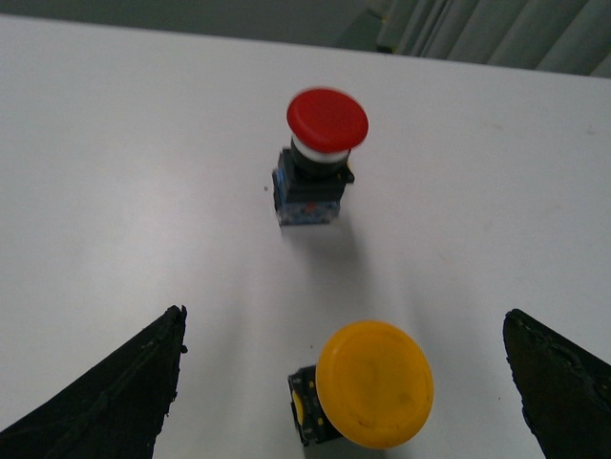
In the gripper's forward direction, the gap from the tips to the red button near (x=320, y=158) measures 9.2 cm.
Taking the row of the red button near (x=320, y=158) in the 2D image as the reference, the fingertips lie below it.
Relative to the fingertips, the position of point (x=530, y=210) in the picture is higher.
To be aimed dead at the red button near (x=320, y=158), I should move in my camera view up.
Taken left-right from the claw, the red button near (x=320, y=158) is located 0.2 cm to the left.
